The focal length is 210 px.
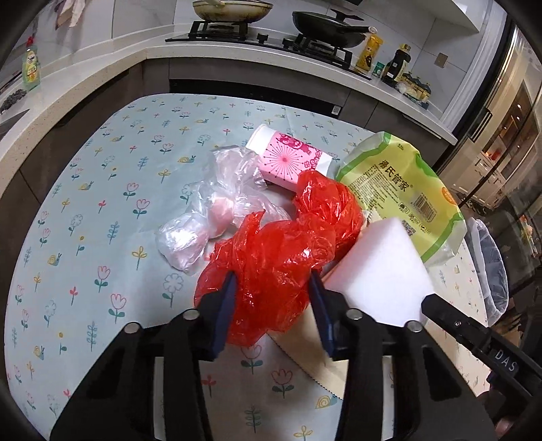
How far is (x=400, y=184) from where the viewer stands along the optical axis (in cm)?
21.0

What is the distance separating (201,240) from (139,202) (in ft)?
0.297

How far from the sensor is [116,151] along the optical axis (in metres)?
0.211

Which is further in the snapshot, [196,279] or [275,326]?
[196,279]

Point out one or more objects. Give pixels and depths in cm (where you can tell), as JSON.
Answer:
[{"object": "pale counter", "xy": [102, 78]}, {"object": "desk", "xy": [102, 190], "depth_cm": 17.3}, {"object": "gas hob", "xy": [264, 37]}]

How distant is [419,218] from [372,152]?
9.2cm

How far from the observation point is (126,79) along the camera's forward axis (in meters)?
0.360

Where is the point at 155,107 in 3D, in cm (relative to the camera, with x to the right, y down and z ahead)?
(-20.7, -20.1, 29.0)

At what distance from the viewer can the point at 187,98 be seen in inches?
12.73

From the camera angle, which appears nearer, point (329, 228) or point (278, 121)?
point (329, 228)

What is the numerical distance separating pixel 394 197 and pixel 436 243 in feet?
0.242

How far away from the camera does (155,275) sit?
142 mm

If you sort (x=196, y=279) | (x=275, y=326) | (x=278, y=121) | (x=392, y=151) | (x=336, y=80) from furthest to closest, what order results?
1. (x=336, y=80)
2. (x=278, y=121)
3. (x=392, y=151)
4. (x=196, y=279)
5. (x=275, y=326)

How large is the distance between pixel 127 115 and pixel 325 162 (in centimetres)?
33.7

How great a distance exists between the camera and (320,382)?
11.8cm

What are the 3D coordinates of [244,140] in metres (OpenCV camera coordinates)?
(-0.037, -0.107, 0.265)

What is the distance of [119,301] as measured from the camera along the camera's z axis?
4.76 inches

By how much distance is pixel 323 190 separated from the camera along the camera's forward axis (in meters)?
0.151
